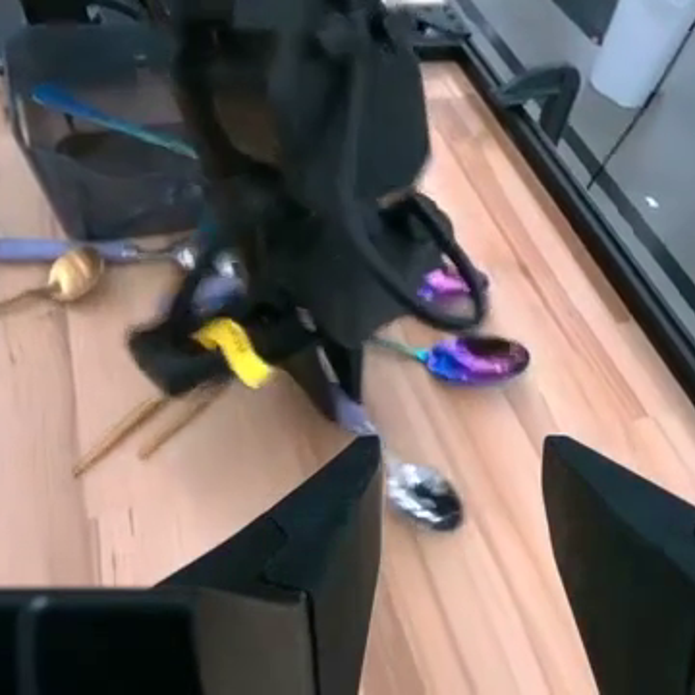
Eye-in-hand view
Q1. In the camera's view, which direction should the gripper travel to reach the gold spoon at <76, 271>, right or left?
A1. left

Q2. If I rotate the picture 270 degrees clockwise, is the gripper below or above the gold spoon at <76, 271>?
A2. above

